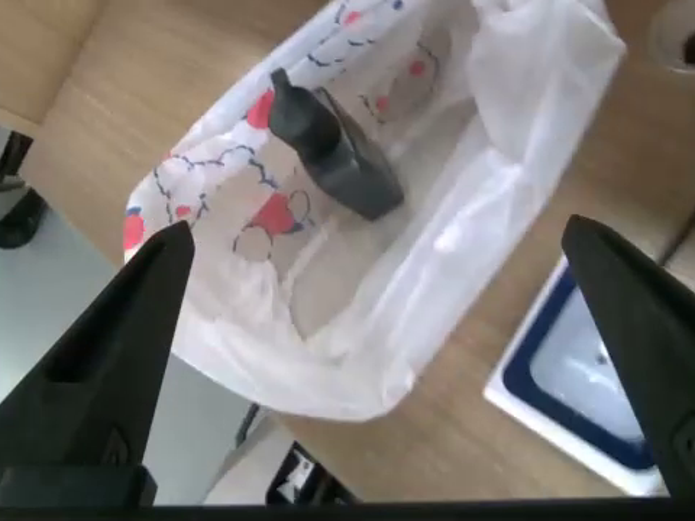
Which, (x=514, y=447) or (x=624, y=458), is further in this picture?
(x=514, y=447)

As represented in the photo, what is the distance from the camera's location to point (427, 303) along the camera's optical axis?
0.935 ft

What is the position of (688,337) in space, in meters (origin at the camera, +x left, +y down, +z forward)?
(-0.058, 0.013, 0.081)

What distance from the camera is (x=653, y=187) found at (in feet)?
1.00

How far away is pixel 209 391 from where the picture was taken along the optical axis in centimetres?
130.5

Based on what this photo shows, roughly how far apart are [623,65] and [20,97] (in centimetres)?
64.5

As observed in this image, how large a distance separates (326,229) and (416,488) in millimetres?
205

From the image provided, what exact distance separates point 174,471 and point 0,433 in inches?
56.55

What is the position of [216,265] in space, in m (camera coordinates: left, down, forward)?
(0.097, 0.004, 0.350)

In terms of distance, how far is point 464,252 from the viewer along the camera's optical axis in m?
0.28

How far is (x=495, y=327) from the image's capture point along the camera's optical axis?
329 millimetres

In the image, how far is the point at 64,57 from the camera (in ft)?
1.89

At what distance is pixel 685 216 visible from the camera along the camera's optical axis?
0.29m

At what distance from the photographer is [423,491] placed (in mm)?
331

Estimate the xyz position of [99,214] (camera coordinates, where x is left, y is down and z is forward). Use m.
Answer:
(0.271, -0.050, 0.510)

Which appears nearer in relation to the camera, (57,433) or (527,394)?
(57,433)

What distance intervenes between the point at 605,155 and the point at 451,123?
108mm

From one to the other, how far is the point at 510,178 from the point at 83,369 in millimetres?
231

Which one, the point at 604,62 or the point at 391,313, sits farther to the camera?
the point at 391,313

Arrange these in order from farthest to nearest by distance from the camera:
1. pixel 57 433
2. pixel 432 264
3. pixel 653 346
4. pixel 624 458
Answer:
pixel 432 264, pixel 624 458, pixel 653 346, pixel 57 433

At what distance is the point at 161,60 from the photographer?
51.3 cm

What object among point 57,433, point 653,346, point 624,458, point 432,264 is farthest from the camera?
point 432,264

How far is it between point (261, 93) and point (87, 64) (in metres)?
0.39
